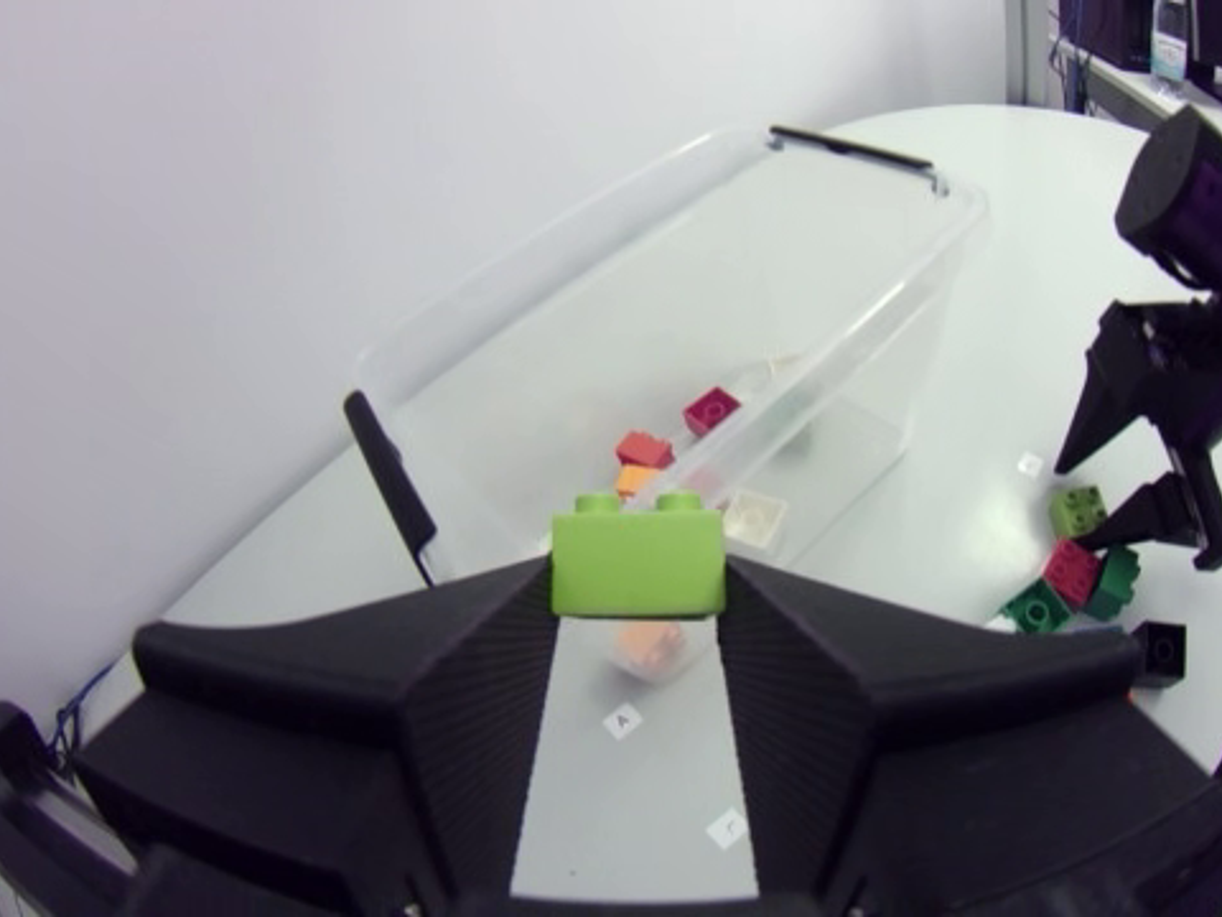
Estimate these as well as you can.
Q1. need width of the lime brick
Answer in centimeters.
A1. 2.0 centimeters.

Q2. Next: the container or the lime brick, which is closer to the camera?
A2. The lime brick.

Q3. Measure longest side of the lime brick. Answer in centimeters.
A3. 3.2 centimeters.

